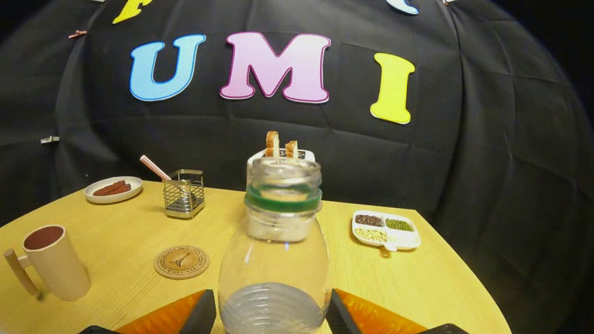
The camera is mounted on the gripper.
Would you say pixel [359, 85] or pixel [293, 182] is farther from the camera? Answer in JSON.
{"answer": "pixel [359, 85]"}
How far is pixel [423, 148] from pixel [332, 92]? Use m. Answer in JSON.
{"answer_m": 0.388}
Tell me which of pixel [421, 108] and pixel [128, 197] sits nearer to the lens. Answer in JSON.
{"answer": "pixel [128, 197]"}
